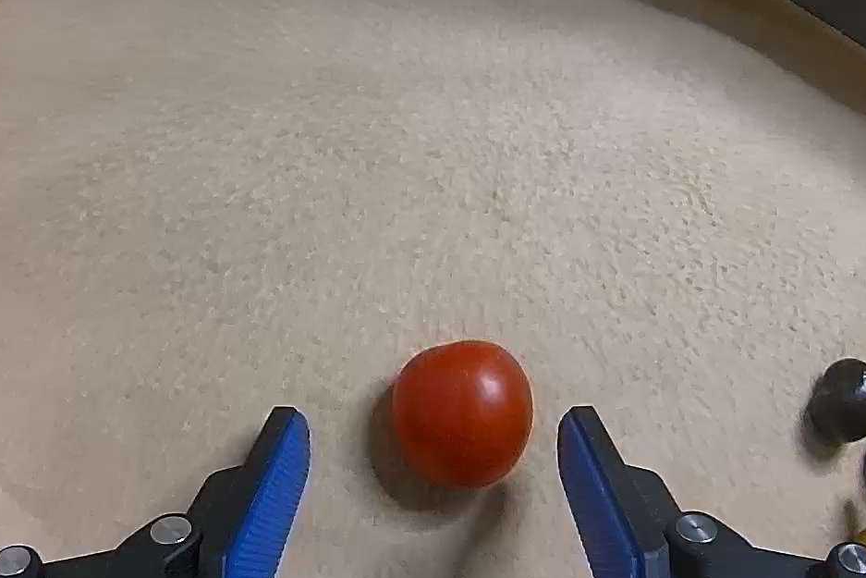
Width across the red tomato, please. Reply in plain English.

The span of the red tomato from edge to edge is 3.0 centimetres.

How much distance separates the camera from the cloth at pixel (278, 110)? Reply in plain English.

In camera coordinates, the cloth at pixel (278, 110) has a depth of 15.3 centimetres.

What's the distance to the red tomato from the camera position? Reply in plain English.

The camera sees the red tomato at a depth of 11.4 centimetres.

